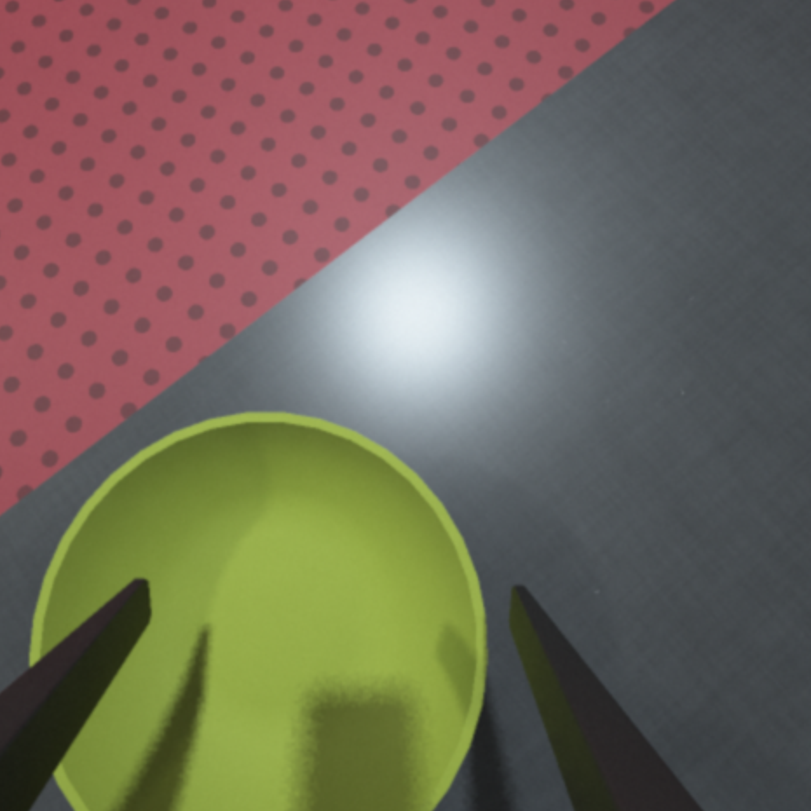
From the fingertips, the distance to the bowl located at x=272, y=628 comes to 67 millimeters.
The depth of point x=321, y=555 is 181 millimeters.
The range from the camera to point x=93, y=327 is 202 millimeters.
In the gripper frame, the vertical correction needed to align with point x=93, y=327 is 55 millimeters up.
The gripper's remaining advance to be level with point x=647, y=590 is 52 millimeters.
